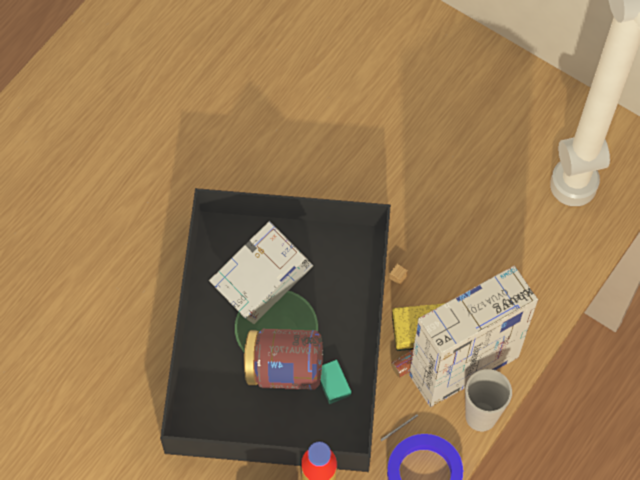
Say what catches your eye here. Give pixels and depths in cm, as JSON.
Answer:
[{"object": "jar", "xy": [283, 358], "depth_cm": 222.5}, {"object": "block", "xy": [398, 274], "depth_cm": 239.4}]

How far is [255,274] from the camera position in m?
2.294

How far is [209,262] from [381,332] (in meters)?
0.287

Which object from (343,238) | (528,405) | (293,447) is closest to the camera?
(293,447)

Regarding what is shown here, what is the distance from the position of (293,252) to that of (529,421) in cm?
101.7

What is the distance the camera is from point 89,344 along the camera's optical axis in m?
2.364

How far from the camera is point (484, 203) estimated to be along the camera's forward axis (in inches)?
97.18

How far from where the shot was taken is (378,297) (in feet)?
7.861

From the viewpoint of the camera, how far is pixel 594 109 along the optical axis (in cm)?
222.4

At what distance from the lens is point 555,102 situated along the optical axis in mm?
2547

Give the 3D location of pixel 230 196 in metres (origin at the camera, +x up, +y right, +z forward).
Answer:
(0.067, -0.137, 2.399)

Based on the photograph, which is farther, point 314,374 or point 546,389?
point 546,389

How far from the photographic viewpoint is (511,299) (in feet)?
7.065

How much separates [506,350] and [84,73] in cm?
83.5

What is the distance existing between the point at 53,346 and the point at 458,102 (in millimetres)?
757

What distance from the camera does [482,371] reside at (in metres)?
2.231

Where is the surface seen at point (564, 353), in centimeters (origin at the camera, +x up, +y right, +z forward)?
(-23.1, 49.8, 319.3)

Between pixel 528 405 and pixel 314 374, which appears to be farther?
pixel 528 405
